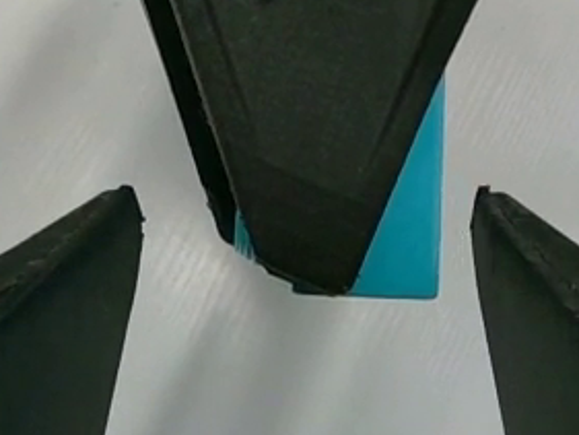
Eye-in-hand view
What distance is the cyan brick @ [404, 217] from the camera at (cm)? 10.4 centimeters
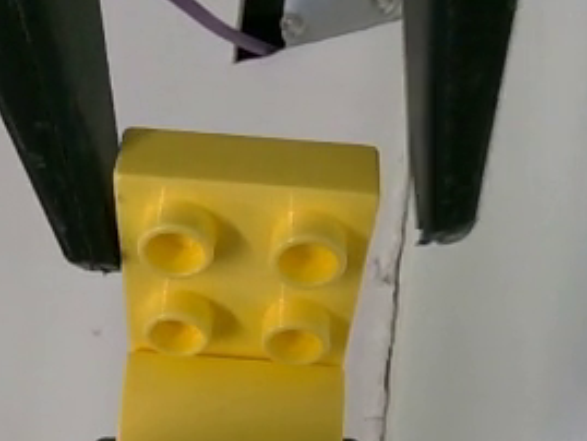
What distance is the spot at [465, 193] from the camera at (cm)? 10.5 centimeters
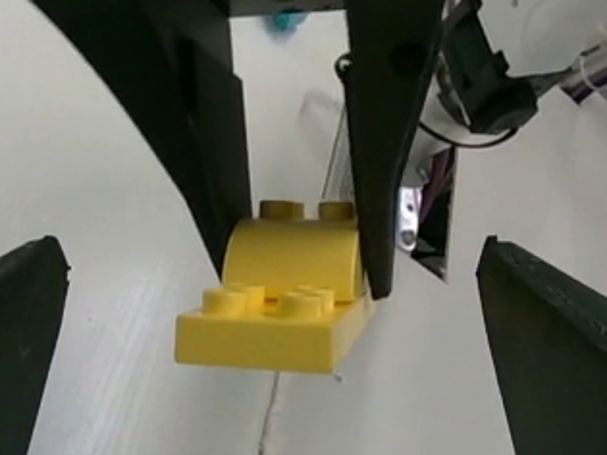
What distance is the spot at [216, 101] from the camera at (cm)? 18.4 centimeters
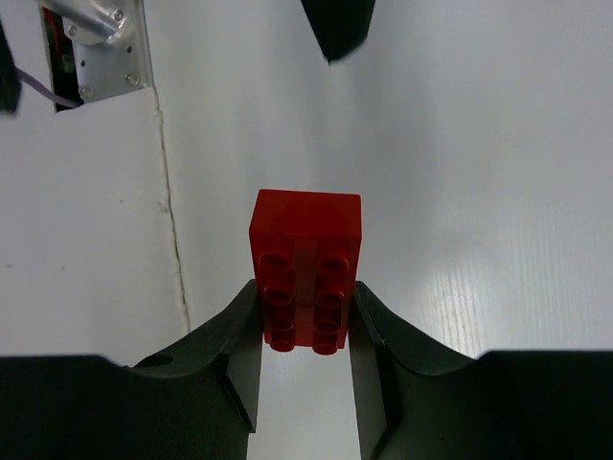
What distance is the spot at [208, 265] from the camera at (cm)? 38.0 centimeters
